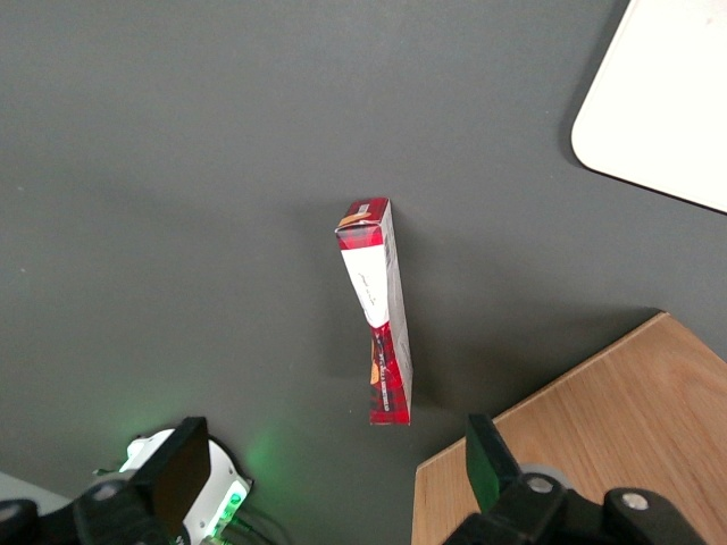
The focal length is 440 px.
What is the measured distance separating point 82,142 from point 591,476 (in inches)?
24.30

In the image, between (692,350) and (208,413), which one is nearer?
(692,350)

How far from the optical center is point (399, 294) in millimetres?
471

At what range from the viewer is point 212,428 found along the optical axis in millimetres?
625

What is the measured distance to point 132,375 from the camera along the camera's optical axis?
61.2 centimetres

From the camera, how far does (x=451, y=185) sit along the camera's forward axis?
0.446 m

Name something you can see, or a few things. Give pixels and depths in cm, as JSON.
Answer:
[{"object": "red cookie box", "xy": [379, 308], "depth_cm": 39.0}]

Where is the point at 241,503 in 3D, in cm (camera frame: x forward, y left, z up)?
(67.4, 19.3, -34.6)

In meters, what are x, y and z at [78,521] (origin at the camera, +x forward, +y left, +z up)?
(0.094, 0.062, -0.052)

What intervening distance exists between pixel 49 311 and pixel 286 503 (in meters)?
0.432

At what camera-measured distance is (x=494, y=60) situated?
39.8 centimetres

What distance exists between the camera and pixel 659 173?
0.407 metres

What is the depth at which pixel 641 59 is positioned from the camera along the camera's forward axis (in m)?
0.377

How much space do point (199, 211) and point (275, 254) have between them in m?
0.099

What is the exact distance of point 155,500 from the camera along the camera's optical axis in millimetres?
113

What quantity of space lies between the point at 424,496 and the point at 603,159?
41.0cm

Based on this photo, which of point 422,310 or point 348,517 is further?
point 348,517

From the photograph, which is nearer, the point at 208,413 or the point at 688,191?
the point at 688,191
